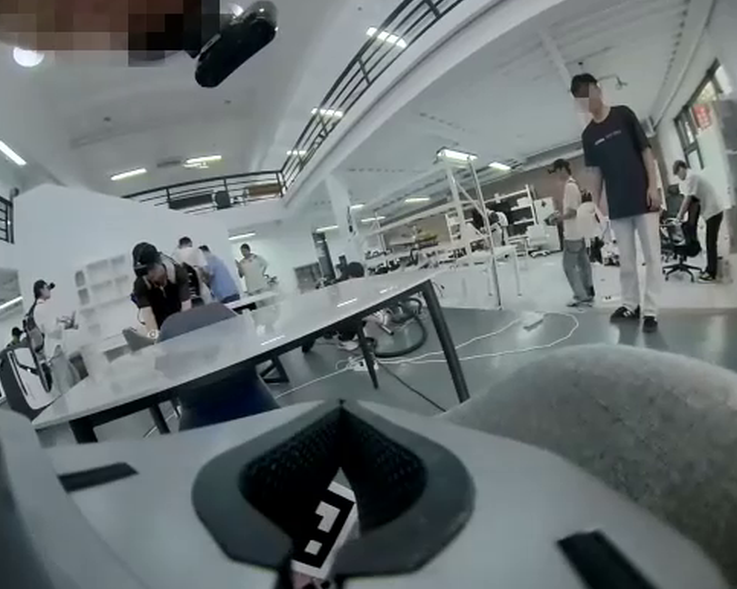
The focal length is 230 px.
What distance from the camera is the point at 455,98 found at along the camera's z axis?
2.474m

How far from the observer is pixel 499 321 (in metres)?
1.924

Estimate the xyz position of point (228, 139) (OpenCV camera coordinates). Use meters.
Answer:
(-4.195, -4.739, 5.438)

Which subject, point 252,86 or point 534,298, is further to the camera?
point 252,86

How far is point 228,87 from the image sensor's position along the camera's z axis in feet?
11.793

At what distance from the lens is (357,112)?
2.500 metres

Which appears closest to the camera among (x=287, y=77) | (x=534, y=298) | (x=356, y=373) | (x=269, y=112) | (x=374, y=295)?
(x=374, y=295)

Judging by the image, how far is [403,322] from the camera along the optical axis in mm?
2538

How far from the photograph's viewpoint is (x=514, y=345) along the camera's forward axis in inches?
58.30

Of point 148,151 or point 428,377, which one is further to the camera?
point 148,151

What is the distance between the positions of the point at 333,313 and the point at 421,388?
1053 millimetres

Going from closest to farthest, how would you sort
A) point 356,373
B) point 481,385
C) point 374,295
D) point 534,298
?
1. point 374,295
2. point 481,385
3. point 356,373
4. point 534,298

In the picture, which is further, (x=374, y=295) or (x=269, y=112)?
(x=269, y=112)

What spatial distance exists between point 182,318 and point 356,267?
1500 mm

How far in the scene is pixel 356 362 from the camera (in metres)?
1.937

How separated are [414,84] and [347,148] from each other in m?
1.423

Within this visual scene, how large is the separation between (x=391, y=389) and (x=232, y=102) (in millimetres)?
6943

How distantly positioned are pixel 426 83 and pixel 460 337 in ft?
8.128

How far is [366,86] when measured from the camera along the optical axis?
252.4cm

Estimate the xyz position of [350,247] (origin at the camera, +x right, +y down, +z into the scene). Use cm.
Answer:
(-31.9, -82.5, 400.8)

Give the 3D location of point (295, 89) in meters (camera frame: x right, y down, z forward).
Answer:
(-1.563, -4.653, 3.976)

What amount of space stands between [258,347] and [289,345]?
66 millimetres

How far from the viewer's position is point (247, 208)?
4.866 meters
